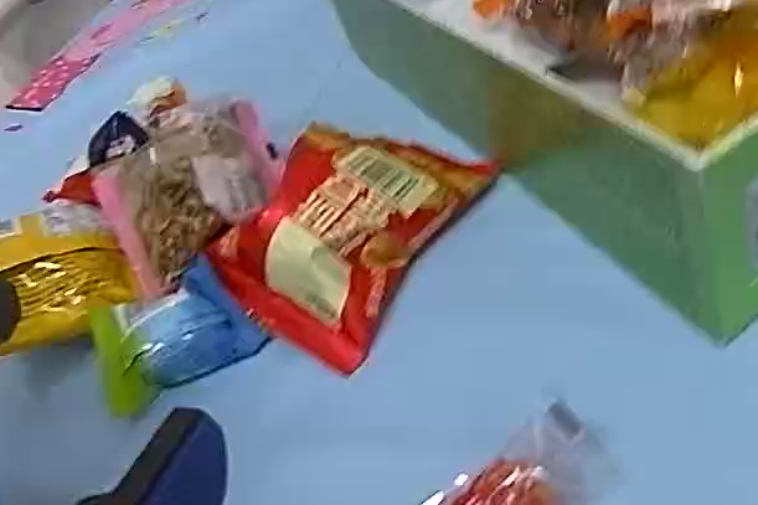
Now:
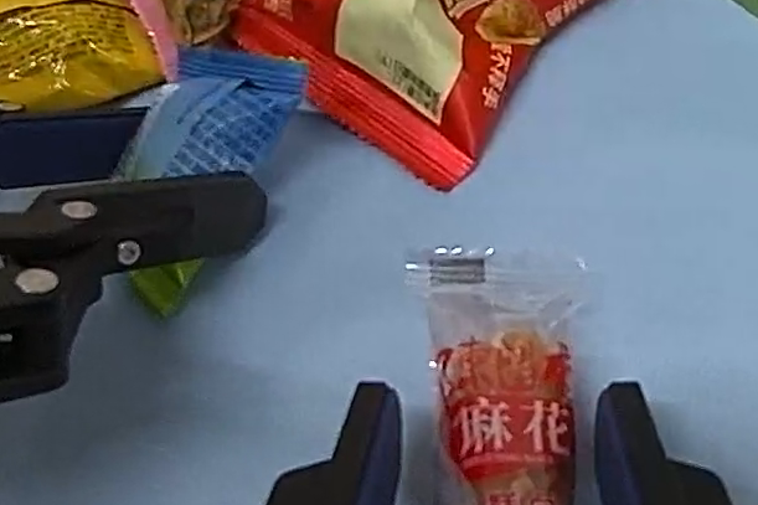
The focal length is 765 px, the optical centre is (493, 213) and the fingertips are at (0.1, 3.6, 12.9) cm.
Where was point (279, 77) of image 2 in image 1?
[230, 308]
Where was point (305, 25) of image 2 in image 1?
[246, 265]
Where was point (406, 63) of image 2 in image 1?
[312, 291]
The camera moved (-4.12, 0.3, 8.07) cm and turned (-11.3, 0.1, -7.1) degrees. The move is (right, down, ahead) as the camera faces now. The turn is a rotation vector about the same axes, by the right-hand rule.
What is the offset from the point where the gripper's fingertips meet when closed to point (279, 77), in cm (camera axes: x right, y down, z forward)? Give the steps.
Match in image 1: (230, 308)
Lens distortion: too large to triangulate
Depth ≈ 16.9 cm
Right of the camera ≈ -4.9 cm
Down from the camera ≈ -3.1 cm
Offset = (right, down, depth) - fingertips = (-4.9, -3.1, 16.9) - (0.1, 3.6, 12.9) = (-5.0, -6.7, 4.0) cm
Between the fingers? no
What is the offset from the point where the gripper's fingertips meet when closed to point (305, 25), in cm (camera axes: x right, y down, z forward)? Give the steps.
Match in image 1: (246, 265)
Lens distortion: too large to triangulate
Depth ≈ 18.4 cm
Right of the camera ≈ -4.7 cm
Down from the camera ≈ -4.7 cm
Offset = (right, down, depth) - fingertips = (-4.7, -4.7, 18.4) - (0.1, 3.6, 12.9) = (-4.8, -8.3, 5.5) cm
Between the fingers? no
